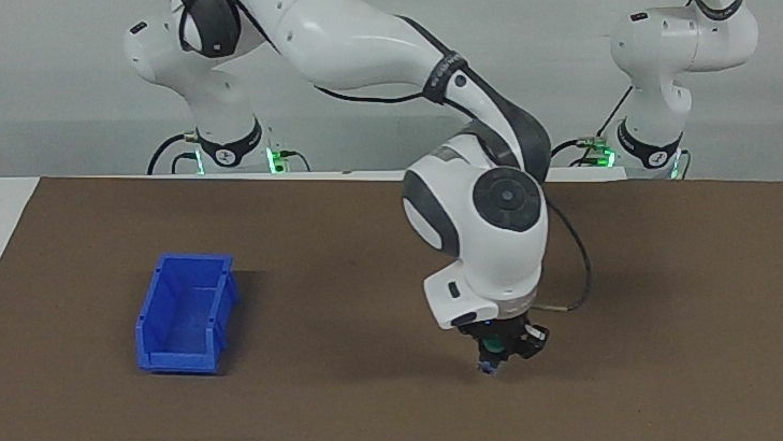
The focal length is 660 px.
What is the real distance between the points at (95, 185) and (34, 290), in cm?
24.4
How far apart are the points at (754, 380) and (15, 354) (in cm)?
112.0
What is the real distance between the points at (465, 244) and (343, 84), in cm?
26.6
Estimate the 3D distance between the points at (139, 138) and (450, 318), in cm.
154.4
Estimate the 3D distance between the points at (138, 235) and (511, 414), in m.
0.71
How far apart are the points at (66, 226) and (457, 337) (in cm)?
71.8
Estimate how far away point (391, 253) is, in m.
1.14
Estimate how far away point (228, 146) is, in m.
1.27
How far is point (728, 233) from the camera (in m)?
1.17
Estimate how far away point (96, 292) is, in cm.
107.5
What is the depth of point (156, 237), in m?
1.15
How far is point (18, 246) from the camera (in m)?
1.13
